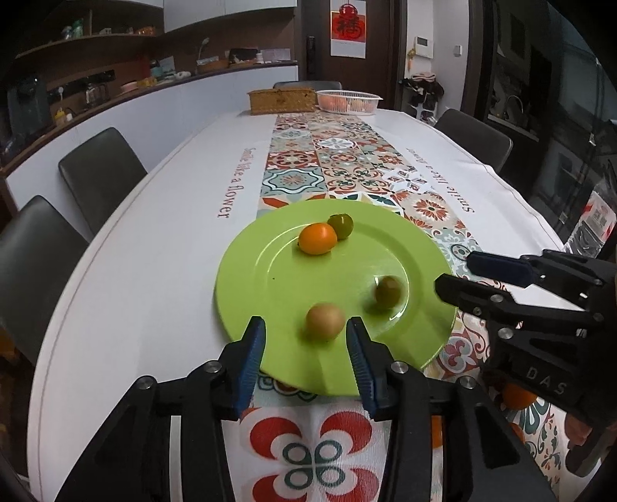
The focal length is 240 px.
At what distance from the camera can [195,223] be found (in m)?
0.291

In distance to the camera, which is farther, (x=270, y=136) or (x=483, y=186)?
(x=270, y=136)

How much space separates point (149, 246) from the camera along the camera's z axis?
26.2 cm

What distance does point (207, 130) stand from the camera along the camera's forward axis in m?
0.667

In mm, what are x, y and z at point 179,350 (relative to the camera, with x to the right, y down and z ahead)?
(-107, 75, 170)

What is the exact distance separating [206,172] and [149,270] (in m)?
0.250

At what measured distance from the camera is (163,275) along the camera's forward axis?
22.8 cm

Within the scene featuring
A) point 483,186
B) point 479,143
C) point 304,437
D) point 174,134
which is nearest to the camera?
point 304,437

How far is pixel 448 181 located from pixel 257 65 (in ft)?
5.560

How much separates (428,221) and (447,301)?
0.193m

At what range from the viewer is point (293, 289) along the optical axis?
0.684 ft

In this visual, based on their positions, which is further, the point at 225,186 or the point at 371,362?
the point at 225,186

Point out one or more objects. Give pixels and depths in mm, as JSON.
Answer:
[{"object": "patterned runner", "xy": [339, 155], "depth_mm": 437}, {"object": "orange fruit", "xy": [317, 238], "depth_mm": 222}, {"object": "green plate", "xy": [270, 278], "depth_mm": 216}, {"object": "tan round fruit", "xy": [325, 321], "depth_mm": 159}, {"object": "bench", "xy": [154, 247], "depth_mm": 261}]

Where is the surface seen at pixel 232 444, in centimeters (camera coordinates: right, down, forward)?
(-5.1, 12.5, 12.2)

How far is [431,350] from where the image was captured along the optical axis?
14.8 centimetres

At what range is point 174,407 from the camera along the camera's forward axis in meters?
0.063

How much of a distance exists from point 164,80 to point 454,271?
2.234m

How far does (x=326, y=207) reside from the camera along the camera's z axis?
0.894 feet
